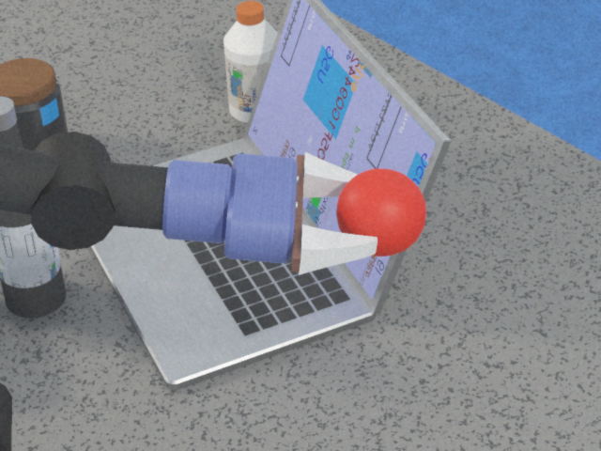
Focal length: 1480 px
Tell me the distance from the camera to the laptop at column 269, row 303. Round it.
Answer: 1.4 meters
How much distance separates the camera from the bottle at column 247, row 57? Round it.
Answer: 1.6 meters
Report the depth value at the spot at pixel column 280, row 70. Round it.
Answer: 1.6 meters
